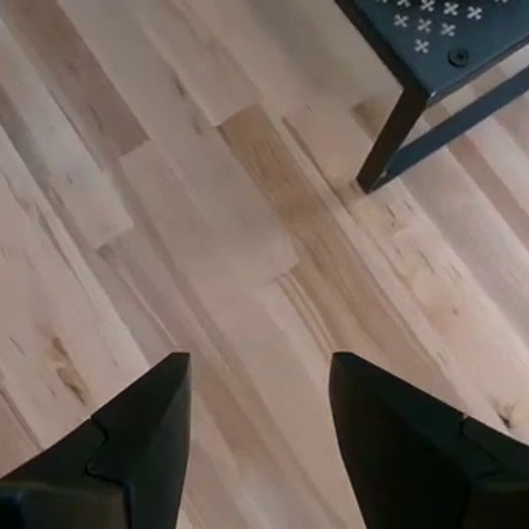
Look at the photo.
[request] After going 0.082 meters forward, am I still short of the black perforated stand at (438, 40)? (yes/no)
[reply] yes
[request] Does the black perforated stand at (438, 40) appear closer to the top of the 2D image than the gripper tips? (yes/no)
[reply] Yes.
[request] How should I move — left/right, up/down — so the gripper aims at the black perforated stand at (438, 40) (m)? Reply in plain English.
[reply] Roughly 0.092 meters right and 0.079 meters up.
